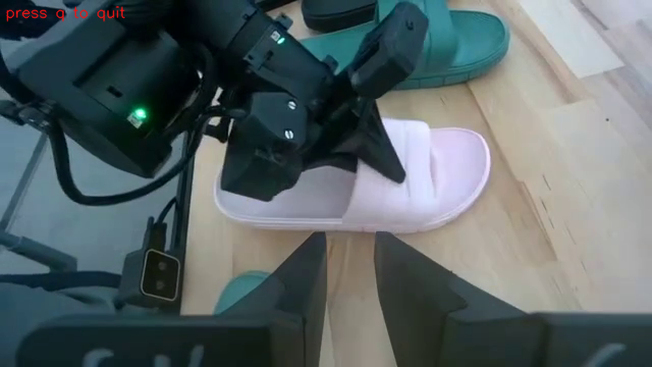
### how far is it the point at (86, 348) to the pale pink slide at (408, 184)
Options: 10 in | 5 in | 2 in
10 in

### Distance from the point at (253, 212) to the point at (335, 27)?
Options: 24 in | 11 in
11 in

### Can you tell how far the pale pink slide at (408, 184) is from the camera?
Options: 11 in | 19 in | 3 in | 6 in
11 in

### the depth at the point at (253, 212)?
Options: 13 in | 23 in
13 in

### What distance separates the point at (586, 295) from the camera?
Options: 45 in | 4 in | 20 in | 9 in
9 in

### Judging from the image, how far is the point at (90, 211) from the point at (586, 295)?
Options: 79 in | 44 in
79 in

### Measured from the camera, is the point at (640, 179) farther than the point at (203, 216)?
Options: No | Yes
No

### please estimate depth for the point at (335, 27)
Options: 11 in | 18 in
18 in

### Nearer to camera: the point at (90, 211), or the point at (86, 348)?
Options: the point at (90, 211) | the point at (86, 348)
the point at (86, 348)

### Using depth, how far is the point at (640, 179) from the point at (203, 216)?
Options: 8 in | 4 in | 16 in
16 in

